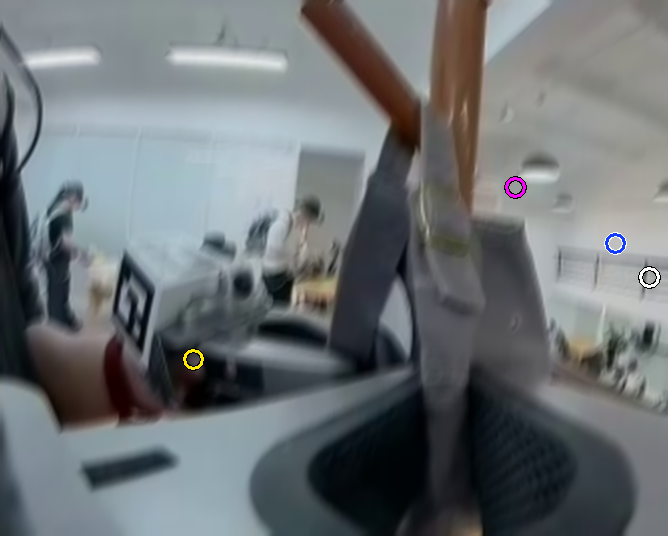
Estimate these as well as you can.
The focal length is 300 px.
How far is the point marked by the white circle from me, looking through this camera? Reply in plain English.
Close to 12.2ft.
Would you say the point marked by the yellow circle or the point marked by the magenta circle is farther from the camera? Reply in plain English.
The point marked by the magenta circle, it's more distant.
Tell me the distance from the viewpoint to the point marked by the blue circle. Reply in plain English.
Estimated at 14.5ft.
